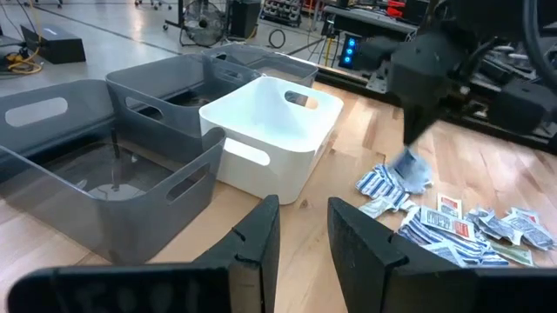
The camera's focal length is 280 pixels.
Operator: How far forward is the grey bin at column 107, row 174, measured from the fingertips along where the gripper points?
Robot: Along the tool axis, the grey bin at column 107, row 174 sits beyond the tool tip by 218 mm.
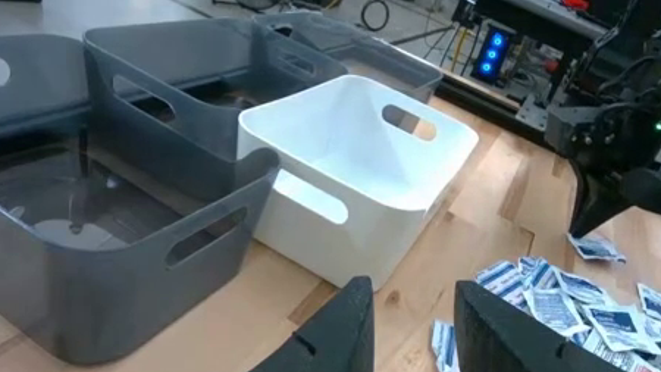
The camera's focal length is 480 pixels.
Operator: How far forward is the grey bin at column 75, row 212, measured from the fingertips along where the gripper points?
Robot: Along the tool axis, the grey bin at column 75, row 212 sits beyond the tool tip by 217 mm.
